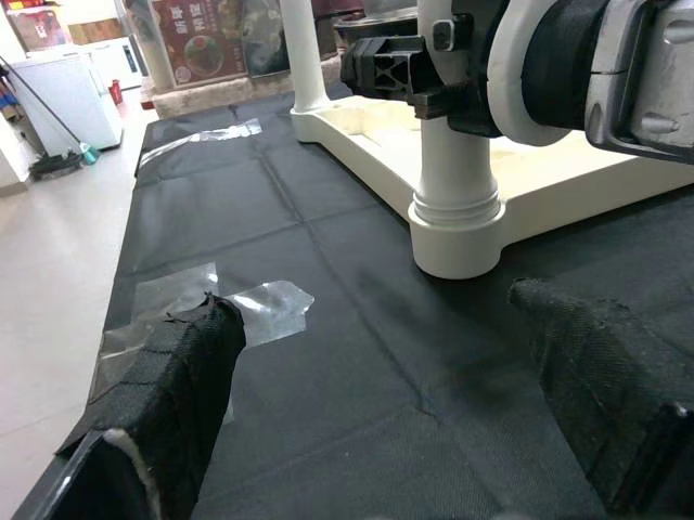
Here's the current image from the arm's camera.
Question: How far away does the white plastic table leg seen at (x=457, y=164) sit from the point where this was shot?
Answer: 24 cm.

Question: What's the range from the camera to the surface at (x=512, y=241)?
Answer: 29 cm.

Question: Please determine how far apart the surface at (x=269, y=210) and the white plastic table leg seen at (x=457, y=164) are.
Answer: 20 cm.

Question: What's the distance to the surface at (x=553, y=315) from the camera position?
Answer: 9 cm.

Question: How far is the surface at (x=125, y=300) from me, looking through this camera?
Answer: 31 cm.

